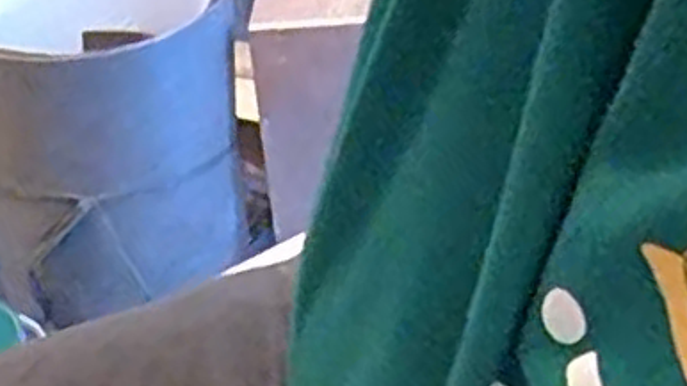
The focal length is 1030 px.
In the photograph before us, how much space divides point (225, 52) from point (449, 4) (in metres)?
1.041

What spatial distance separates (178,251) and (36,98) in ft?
0.963

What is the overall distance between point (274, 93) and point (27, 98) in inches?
11.85

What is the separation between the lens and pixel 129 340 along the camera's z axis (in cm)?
56.8

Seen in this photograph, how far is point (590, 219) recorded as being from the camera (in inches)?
8.94

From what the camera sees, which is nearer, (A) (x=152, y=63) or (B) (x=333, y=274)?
(B) (x=333, y=274)

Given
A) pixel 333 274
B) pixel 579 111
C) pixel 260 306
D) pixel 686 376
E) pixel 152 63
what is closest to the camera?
pixel 686 376

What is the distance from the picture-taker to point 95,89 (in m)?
1.208

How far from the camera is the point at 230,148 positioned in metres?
1.368

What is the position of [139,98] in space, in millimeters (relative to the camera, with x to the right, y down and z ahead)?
(-246, -114, 1233)

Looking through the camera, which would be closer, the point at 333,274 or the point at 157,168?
the point at 333,274

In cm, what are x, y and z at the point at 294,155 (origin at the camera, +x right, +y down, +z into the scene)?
(-6.3, -4.8, 132.8)

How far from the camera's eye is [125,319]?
1.912 ft

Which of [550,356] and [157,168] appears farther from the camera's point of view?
[157,168]

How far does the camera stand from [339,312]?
334mm

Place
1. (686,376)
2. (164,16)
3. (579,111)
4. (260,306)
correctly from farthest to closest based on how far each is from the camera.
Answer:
(164,16), (260,306), (579,111), (686,376)

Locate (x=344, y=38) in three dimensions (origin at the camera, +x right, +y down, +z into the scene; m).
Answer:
(0.001, -0.193, 1.284)

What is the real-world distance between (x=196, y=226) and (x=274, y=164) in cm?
13.4

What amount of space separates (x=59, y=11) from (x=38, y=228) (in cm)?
31.1

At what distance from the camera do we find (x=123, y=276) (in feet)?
4.320

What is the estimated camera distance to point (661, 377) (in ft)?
0.698

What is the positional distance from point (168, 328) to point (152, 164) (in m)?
0.716

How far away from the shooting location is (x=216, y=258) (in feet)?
4.615
